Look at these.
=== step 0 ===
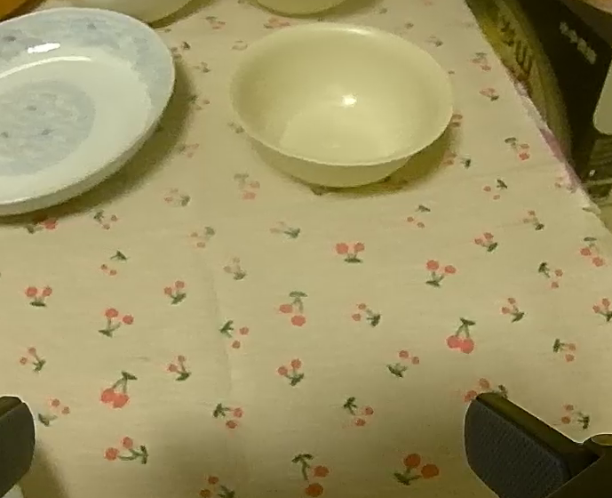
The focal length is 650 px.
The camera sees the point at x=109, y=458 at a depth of 251 mm.
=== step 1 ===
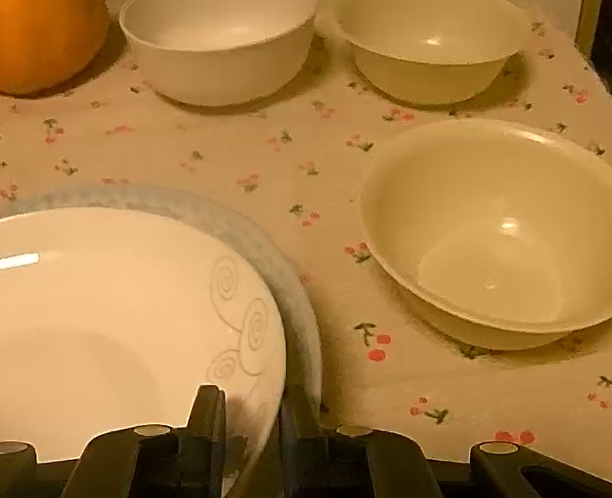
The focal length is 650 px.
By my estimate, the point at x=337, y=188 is 311 mm from the camera.
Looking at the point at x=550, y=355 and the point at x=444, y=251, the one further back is the point at x=444, y=251.
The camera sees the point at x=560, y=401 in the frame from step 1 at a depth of 224 mm.
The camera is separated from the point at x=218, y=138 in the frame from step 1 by 341 mm.
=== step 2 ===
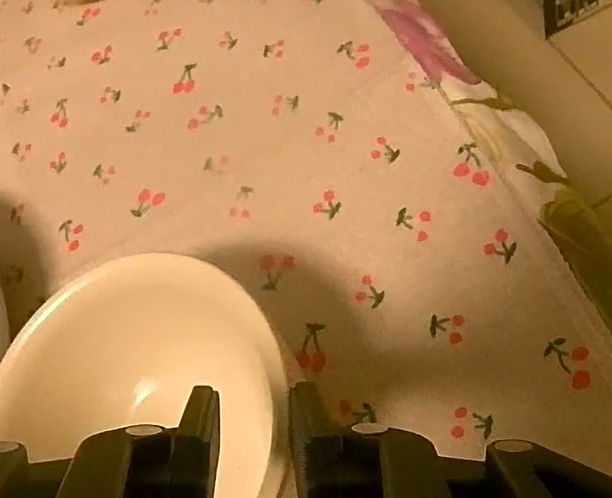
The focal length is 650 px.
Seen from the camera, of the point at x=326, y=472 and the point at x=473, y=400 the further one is the point at x=473, y=400.
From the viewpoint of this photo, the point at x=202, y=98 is 301 mm away.
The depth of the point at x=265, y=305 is 244 mm.
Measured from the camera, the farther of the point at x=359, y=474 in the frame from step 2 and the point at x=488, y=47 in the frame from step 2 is the point at x=488, y=47 in the frame from step 2.
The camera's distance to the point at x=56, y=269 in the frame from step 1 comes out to 205 mm.
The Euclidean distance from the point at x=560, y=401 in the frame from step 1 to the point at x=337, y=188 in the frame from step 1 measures 143 mm.
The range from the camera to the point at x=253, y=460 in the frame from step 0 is 253 mm.
